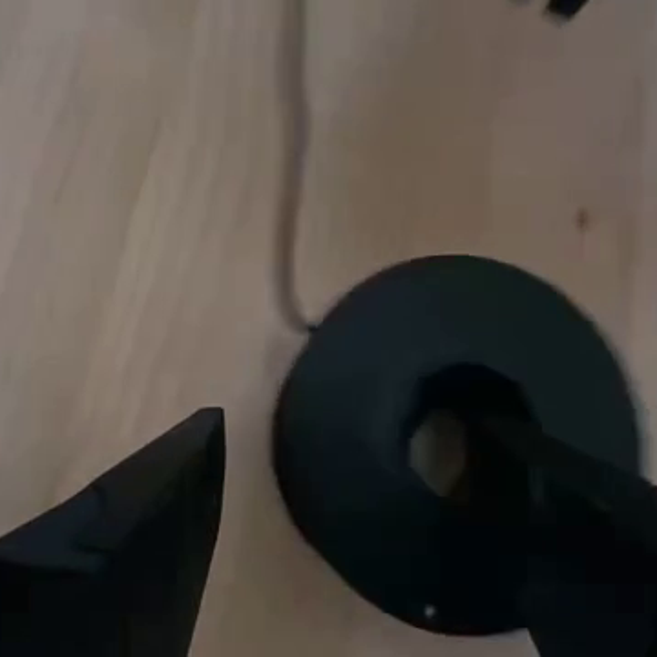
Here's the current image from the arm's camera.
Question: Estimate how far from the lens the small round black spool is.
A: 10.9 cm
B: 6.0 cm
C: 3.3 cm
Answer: A

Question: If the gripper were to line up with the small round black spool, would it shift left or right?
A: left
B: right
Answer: B

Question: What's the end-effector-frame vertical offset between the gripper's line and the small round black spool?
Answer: 1.7 cm up

